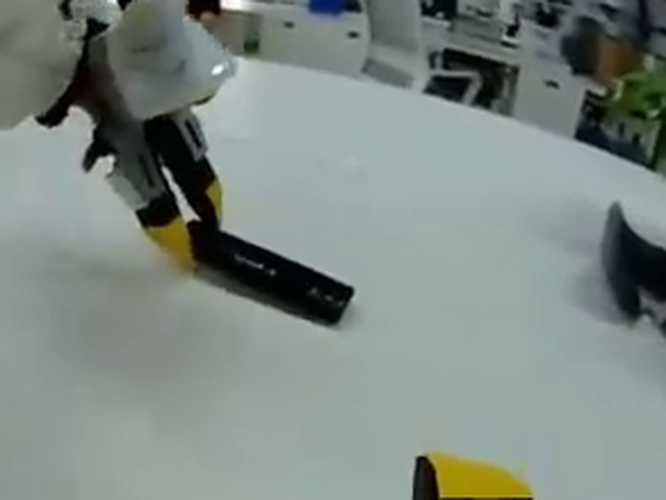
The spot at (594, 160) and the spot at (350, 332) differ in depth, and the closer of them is the spot at (350, 332).
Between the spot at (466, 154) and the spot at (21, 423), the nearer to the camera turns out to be the spot at (21, 423).
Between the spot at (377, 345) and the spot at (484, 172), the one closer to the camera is the spot at (377, 345).
